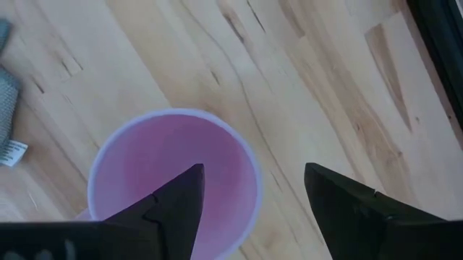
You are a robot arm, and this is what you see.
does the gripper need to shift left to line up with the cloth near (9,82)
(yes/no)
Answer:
yes
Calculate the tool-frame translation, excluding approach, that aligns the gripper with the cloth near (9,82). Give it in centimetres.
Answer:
You'd move 18.2 centimetres left and 2.8 centimetres up.
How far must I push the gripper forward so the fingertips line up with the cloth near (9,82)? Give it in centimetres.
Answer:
About 8.4 centimetres along the axis.
